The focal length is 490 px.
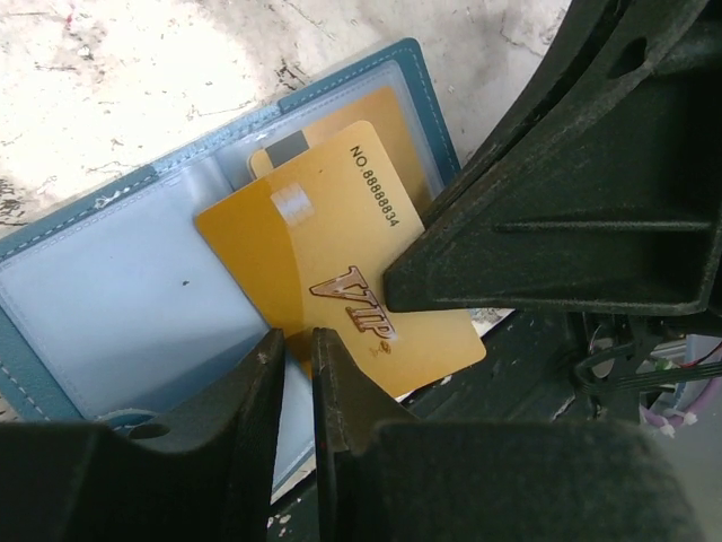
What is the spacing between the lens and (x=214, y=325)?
0.439 feet

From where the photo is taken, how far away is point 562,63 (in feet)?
0.432

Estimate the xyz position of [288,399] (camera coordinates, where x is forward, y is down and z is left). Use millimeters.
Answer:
(150, 40, 23)

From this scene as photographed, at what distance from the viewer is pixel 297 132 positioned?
14.6 centimetres

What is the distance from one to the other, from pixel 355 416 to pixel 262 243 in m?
0.067

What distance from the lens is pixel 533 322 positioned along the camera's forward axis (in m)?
0.249

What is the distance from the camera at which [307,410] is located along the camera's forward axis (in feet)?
0.510

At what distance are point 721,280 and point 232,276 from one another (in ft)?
0.409

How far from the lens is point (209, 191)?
0.434ft

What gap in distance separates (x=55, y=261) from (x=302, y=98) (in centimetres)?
8.5

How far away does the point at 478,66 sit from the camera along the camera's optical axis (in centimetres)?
21.2

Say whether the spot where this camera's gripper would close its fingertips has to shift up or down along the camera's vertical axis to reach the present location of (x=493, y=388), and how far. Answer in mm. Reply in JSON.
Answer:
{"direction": "down", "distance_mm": 34}

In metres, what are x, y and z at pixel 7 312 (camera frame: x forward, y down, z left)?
(0.103, 0.009, 0.080)

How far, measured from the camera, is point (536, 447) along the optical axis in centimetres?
3.3

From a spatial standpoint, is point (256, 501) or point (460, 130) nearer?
point (256, 501)

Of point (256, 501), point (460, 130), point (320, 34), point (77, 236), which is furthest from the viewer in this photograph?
point (460, 130)

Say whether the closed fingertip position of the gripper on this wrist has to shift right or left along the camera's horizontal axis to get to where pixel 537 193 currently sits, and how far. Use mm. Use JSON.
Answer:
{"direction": "right", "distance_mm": 64}

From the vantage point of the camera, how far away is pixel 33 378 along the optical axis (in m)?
0.107

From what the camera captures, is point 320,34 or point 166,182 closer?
point 166,182

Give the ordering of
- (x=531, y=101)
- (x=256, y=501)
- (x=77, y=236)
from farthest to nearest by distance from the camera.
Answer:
(x=531, y=101), (x=77, y=236), (x=256, y=501)

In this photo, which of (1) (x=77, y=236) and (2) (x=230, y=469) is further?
(1) (x=77, y=236)

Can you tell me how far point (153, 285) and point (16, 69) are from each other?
0.059 m

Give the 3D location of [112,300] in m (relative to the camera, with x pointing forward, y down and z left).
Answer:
(0.117, 0.007, 0.062)

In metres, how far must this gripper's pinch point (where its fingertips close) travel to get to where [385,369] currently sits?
0.028

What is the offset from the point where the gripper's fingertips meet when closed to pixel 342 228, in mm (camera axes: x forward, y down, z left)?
(-11, -32, -14)

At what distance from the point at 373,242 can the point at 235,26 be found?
2.94 inches

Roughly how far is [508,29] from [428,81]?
7.4 cm
